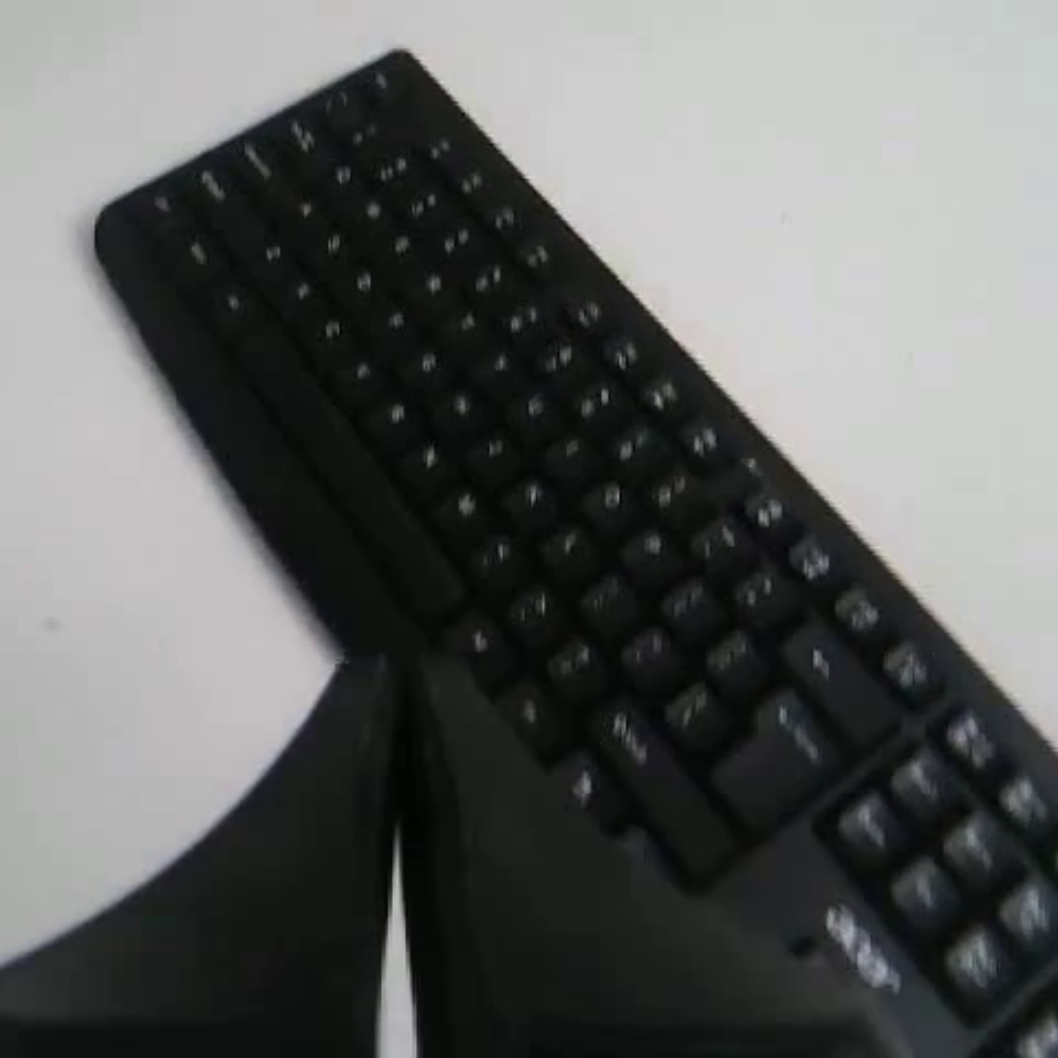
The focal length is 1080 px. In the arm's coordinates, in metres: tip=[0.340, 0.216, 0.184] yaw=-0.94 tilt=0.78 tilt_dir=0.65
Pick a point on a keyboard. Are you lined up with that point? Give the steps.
Keyboard: at (479, 452)
Where the gripper would land if lowered straight down: (389, 902)
Offset right in the picture ~ 0.026 m
Offset up in the picture ~ 0.129 m
Picture right, in the arm's axes = (cos(yaw), sin(yaw)) = (cos(-0.94), sin(-0.94)) = (0.590, -0.808)
Picture up, in the arm's axes = (-sin(yaw), cos(yaw)) = (0.808, 0.590)
Move = offset right * picture right + offset up * picture up = 0.026 * (0.590, -0.808) + 0.129 * (0.808, 0.590) = (0.120, 0.055) m
Target = tip + move = (0.340, 0.216) + (0.120, 0.055) = (0.460, 0.271) m
Distance to move = sqrt(0.120**2 + 0.055**2) = 0.132 m
Lined up (within 0.02 m)? 0.132 >= 0.02, so no
